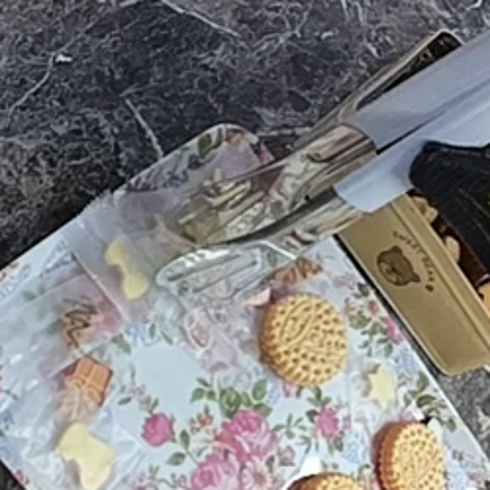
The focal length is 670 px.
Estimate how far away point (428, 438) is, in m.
0.364
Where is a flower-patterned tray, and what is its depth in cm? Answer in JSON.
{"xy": [208, 434], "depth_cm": 30.2}
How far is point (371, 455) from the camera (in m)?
0.352
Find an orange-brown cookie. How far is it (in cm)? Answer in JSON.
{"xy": [410, 449], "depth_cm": 35.4}
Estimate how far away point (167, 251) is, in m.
0.312
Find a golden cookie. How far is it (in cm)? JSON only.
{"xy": [304, 330], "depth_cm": 33.5}
